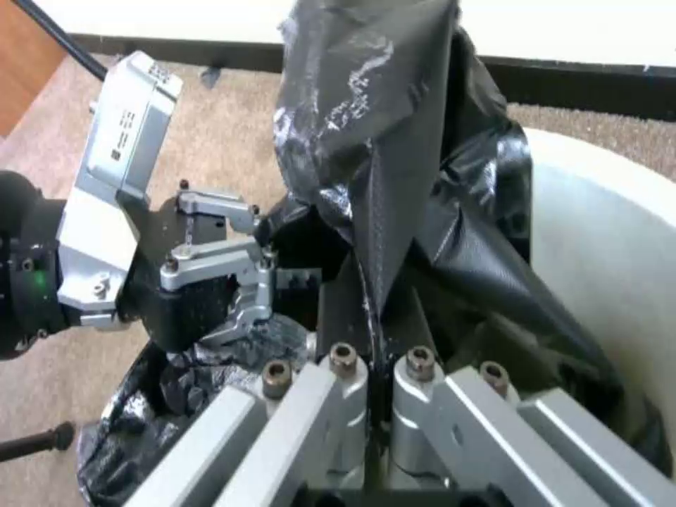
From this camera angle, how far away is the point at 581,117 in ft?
1.454

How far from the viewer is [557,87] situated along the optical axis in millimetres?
449

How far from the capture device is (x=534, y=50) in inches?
17.58

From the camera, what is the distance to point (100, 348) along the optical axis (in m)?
0.621

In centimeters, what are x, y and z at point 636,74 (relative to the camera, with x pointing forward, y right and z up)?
(39.9, 35.0, 15.8)

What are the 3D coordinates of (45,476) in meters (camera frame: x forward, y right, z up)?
(0.561, -0.484, -0.277)

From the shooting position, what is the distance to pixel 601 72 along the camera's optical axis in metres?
0.417

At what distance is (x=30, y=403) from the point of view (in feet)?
2.068

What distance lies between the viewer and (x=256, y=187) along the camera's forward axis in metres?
0.600

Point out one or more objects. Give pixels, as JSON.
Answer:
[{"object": "bag", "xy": [380, 161]}, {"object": "bin wall", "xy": [605, 239]}]

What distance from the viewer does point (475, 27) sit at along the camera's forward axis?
18.23 inches
